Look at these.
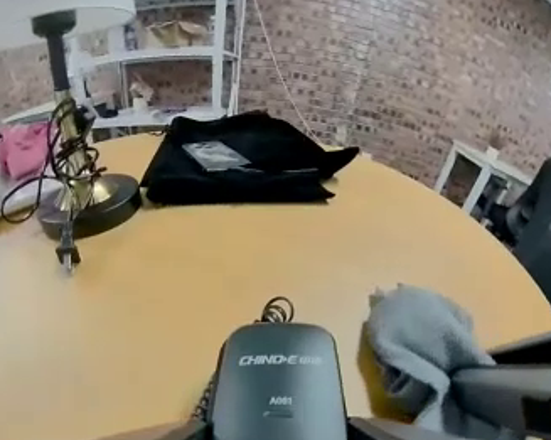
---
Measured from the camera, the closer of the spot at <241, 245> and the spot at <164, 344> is the spot at <164, 344>.
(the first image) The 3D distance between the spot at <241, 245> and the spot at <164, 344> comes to 5.1 in.
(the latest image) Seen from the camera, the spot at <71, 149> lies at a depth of 9.7 in.
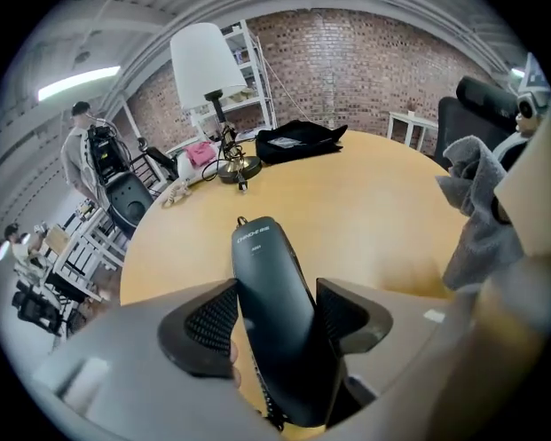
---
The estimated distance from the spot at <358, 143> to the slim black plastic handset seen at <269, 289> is 21.9 in.
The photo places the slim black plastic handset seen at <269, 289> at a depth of 3.4 in.
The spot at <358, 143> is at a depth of 16.0 in.
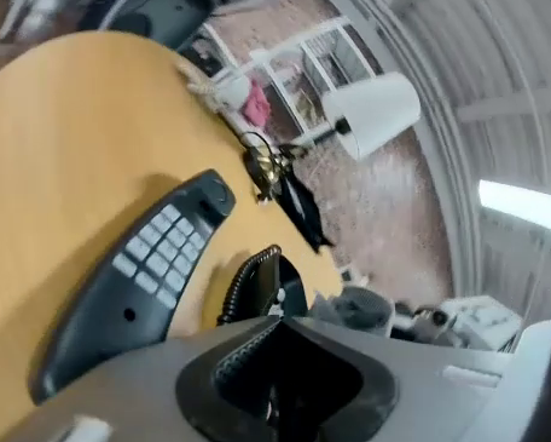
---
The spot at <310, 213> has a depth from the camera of 27.3 in.
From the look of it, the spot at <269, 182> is 14.0 in from the camera.
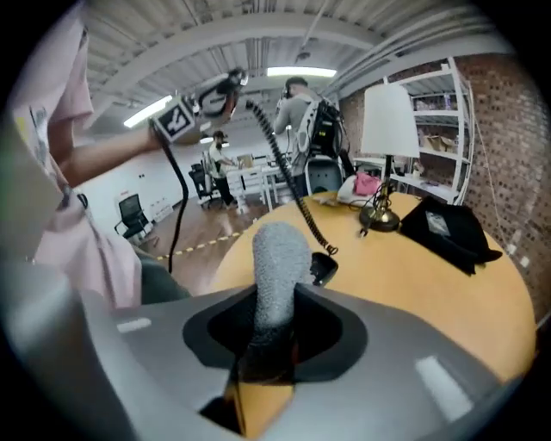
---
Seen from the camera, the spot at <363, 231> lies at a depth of 11.8 in.
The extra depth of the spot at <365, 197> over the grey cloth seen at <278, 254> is 13.8 in.
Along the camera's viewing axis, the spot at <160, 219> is 112.8 in out.
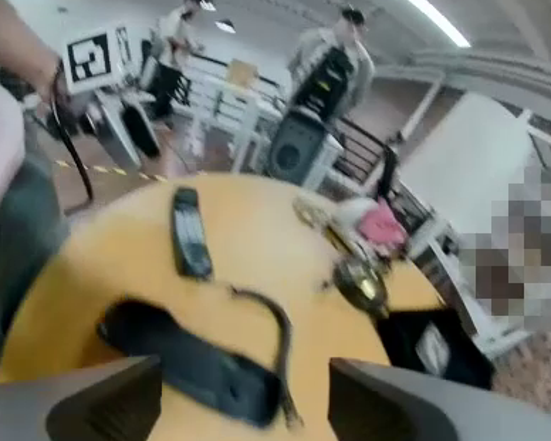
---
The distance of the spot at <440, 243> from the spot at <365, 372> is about 94.0 in.
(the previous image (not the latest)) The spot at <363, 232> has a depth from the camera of 11.7 in.
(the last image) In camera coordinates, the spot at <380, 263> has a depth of 15.1 in.
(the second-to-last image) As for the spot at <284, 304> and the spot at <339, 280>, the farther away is the spot at <339, 280>.
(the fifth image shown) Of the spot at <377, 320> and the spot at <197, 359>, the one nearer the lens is the spot at <197, 359>.
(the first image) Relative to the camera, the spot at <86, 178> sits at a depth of 10.4 in.
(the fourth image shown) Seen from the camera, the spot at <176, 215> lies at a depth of 120.7 in.
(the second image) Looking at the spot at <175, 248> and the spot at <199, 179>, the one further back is the spot at <199, 179>.
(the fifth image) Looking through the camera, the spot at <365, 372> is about 2.5 in away.
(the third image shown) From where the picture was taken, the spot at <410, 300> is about 107.2 in away.
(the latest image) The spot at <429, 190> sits 108.3 in from the camera.
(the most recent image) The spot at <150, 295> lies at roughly 8.1 in from the camera.
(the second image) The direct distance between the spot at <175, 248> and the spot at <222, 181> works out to 8.6 in.
